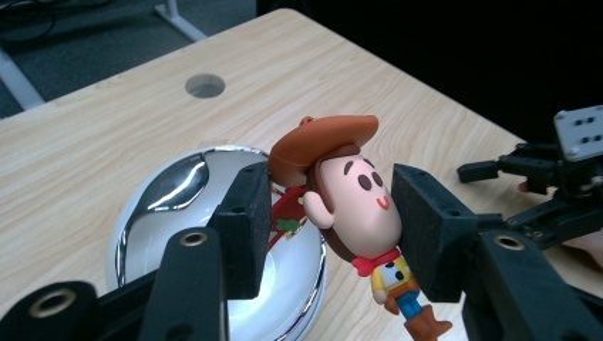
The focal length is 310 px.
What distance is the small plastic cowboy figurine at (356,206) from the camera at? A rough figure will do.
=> Around 0.09 metres.
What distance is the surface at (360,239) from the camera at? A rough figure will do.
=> Around 0.09 metres.
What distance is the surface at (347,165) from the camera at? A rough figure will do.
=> Around 0.10 metres.
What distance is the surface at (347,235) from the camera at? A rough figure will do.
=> Around 0.10 metres.
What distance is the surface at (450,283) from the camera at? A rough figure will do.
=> Around 0.08 metres.
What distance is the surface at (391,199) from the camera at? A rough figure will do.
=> Around 0.10 metres.
